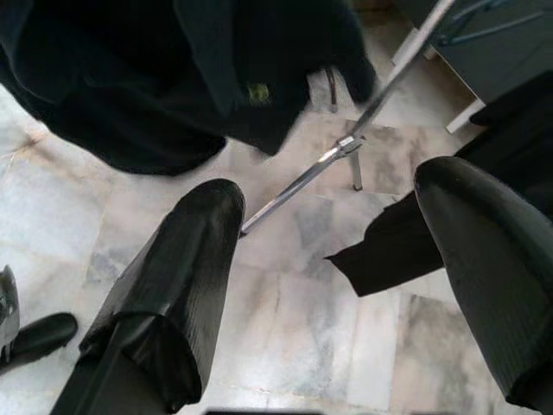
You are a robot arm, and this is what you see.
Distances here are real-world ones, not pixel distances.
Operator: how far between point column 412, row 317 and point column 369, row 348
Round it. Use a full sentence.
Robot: The vector from point column 412, row 317 to point column 369, row 348 has a length of 7 inches.
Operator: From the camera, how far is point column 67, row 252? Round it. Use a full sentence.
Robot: The distance from the camera to point column 67, row 252 is 31 inches.
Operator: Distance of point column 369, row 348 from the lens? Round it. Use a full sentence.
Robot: In this image, the depth of point column 369, row 348 is roughly 35 inches.
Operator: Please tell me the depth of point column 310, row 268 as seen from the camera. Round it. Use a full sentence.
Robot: The distance between the lens and point column 310, row 268 is 37 inches.
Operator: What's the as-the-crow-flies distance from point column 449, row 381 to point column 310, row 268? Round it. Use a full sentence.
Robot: In the real scene, point column 449, row 381 and point column 310, row 268 are separated by 18 inches, point to point.
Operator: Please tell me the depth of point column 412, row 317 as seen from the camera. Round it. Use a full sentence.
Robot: From where the picture was taken, point column 412, row 317 is about 38 inches away.
